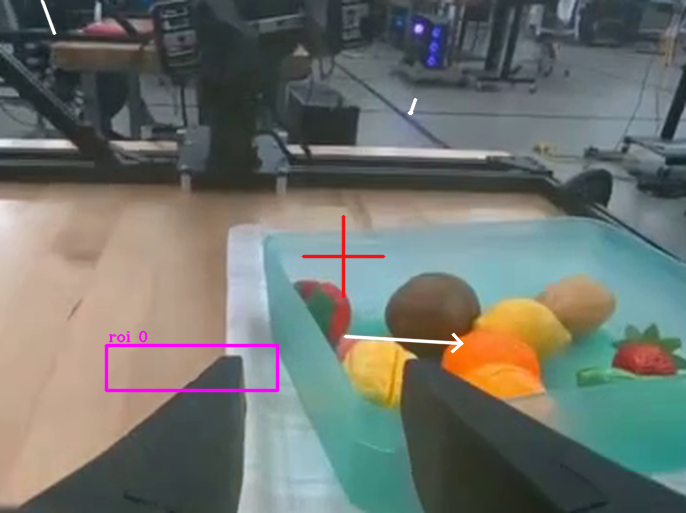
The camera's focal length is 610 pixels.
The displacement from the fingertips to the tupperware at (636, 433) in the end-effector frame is one hundred sixty-three millimetres to the right, one hundred two millimetres down and one hundred forty-one millimetres forward.
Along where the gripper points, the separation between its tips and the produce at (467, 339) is two hundred twenty millimetres.
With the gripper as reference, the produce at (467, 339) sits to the right.
